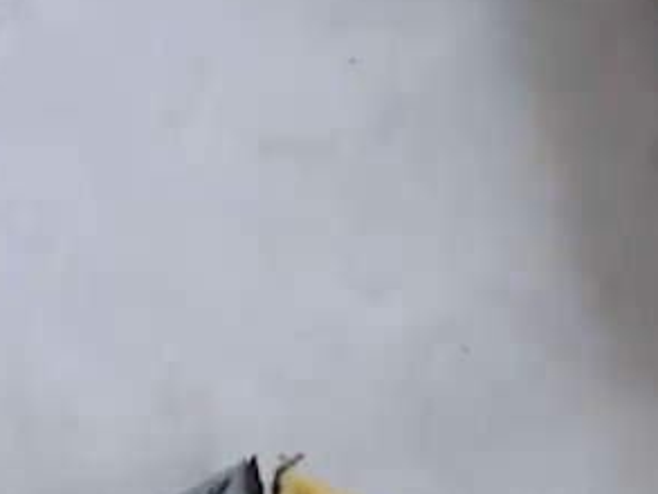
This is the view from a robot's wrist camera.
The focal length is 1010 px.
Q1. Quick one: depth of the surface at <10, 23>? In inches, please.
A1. around 10.2 in

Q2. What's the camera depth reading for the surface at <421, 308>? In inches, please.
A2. around 7.5 in

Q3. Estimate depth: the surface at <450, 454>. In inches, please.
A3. around 6.9 in

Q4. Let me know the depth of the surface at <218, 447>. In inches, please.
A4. around 7.3 in

